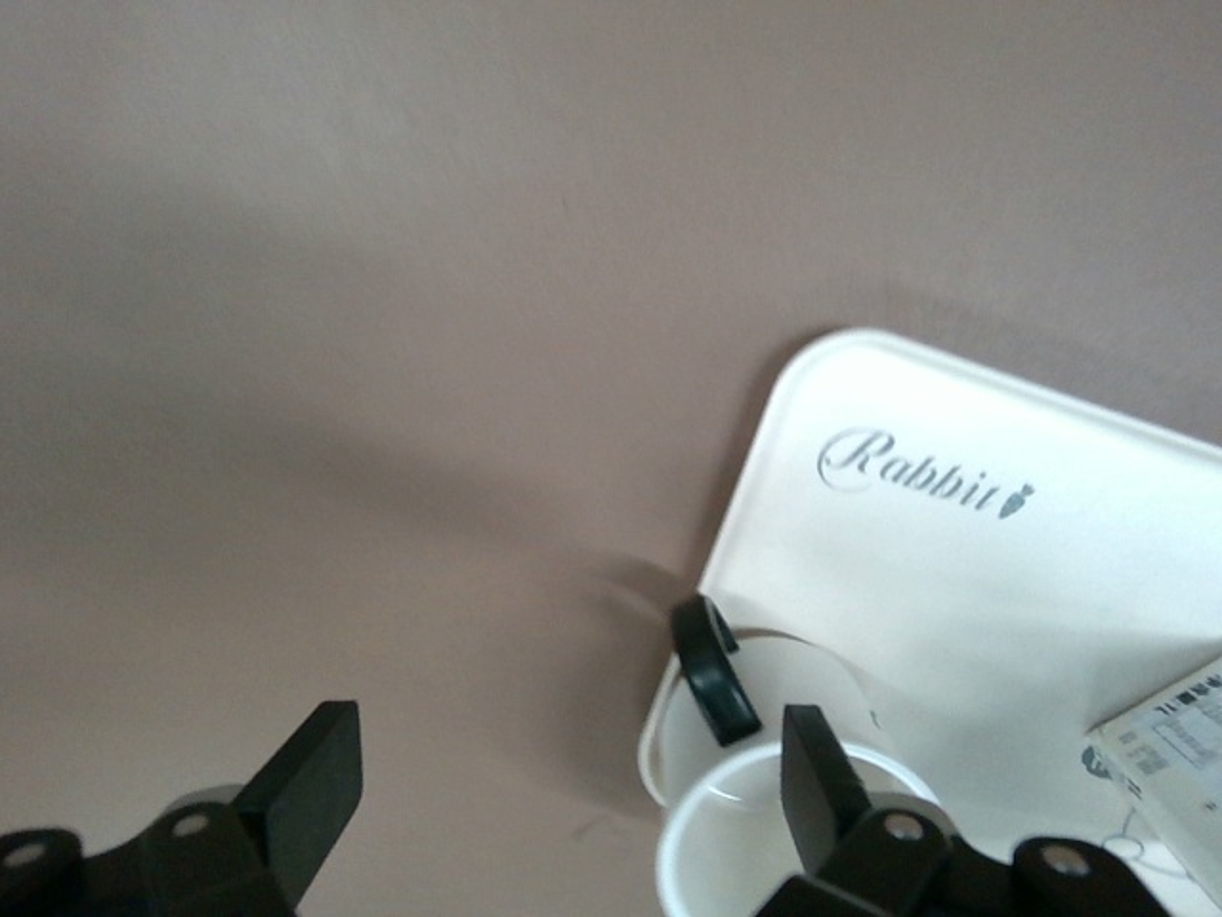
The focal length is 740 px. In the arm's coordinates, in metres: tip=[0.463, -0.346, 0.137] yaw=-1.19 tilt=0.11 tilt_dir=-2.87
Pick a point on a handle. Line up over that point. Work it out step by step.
Handle: at (711, 667)
Going straight down, the gripper lands at: (595, 556)
Error right in the image ~ 0.039 m
Error up in the image ~ -0.016 m
Image right, in the arm's axes = (cos(yaw), sin(yaw)) = (cos(-1.19), sin(-1.19)) = (0.372, -0.928)
Image up, in the arm's axes = (-sin(yaw), cos(yaw)) = (0.928, 0.372)
Move = error right * image right + error up * image up = 0.039 * (0.372, -0.928) + (-0.016) * (0.928, 0.372) = (0.000, -0.042) m
New position = tip + move = (0.463, -0.346) + (0.000, -0.042) = (0.463, -0.388) m
Length of the move = sqrt(0.000**2 + (-0.042)**2) = 0.042 m
Lined up before moving (within 0.02 m)? 0.042 >= 0.02, so no
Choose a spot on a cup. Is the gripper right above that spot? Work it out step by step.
Cup: at (766, 853)
Going straight down, the gripper lands at: (595, 556)
Error right in the image ~ 0.058 m
Error up in the image ~ -0.081 m
Image right, in the arm's axes = (cos(yaw), sin(yaw)) = (cos(-1.19), sin(-1.19)) = (0.372, -0.928)
Image up, in the arm's axes = (-sin(yaw), cos(yaw)) = (0.928, 0.372)
Move = error right * image right + error up * image up = 0.058 * (0.372, -0.928) + (-0.081) * (0.928, 0.372) = (-0.054, -0.084) m
New position = tip + move = (0.463, -0.346) + (-0.054, -0.084) = (0.409, -0.430) m
Length of the move = sqrt((-0.054)**2 + (-0.084)**2) = 0.100 m
Lined up (within 0.02 m)? 0.100 >= 0.02, so no
